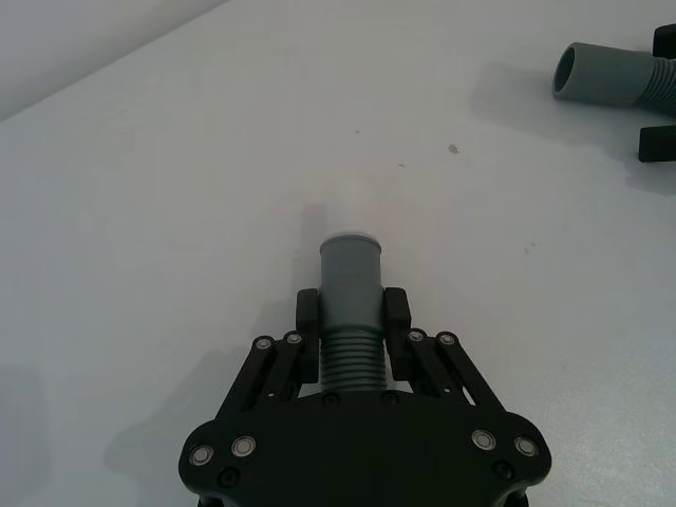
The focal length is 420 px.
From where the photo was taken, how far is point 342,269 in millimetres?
166

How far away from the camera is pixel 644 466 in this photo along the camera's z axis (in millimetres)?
165

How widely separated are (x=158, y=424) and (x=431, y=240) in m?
0.150

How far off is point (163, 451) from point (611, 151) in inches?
11.29

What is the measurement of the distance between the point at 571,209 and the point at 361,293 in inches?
5.49

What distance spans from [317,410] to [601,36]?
349 mm

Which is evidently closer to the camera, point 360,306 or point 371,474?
point 371,474

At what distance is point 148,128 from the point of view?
0.245m

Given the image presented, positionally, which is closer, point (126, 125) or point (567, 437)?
point (567, 437)

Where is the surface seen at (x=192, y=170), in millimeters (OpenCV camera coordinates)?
(-81, -47, 232)

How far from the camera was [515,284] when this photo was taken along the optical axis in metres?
0.201

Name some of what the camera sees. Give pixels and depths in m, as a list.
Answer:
- elbow pipe (350, 277): 0.165 m

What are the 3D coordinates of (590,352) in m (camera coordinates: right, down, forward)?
(0.114, 0.043, 0.185)

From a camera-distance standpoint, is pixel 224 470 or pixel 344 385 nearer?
pixel 224 470

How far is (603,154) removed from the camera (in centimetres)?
24.7

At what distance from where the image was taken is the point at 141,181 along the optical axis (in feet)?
0.744

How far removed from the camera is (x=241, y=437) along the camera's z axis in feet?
0.334

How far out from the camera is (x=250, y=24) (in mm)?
299
